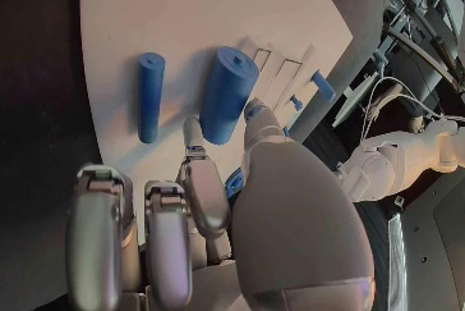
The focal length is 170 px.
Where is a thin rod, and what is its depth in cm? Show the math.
Pixel: (150, 95)
Edge pixels: (151, 53), (151, 142)
Apparent size = 142 - 53 = 89 px
Actual size ~ 4.9 cm
Distance = focal length * actual size / apparent size = 170 * 4.9 / 89 = 9.4 cm
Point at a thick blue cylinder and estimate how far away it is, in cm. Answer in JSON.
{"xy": [228, 92], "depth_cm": 11.2}
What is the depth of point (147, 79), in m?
0.080
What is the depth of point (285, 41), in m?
0.154
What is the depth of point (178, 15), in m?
0.080
